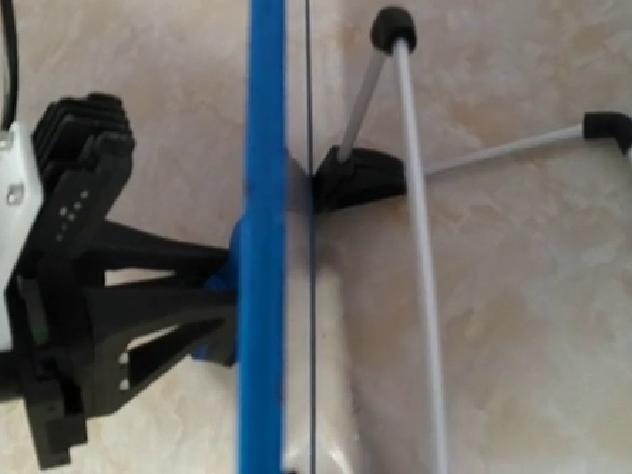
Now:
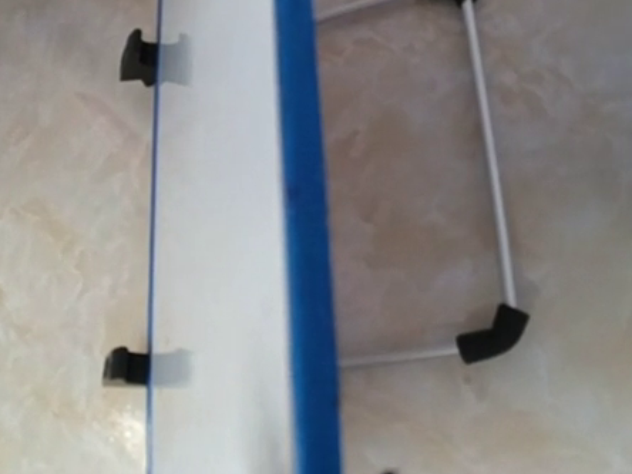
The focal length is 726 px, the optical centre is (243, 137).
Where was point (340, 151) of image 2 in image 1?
[454, 329]
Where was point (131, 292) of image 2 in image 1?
[233, 448]
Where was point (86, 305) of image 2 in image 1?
[185, 454]
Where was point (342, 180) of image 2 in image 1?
[455, 360]
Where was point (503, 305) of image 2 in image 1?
out of view
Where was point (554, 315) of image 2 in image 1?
out of view
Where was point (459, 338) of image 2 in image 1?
out of view
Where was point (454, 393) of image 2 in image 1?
out of view
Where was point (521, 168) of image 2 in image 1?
out of view
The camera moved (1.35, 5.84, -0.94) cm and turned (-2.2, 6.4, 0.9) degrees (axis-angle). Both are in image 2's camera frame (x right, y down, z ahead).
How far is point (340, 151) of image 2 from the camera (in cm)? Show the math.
In image 1: (454, 329)
Lens distortion: too large to triangulate
Estimated depth ≈ 29.7 cm
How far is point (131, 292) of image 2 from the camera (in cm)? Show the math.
In image 1: (233, 448)
Lens distortion: too large to triangulate
Estimated depth ≈ 32.7 cm
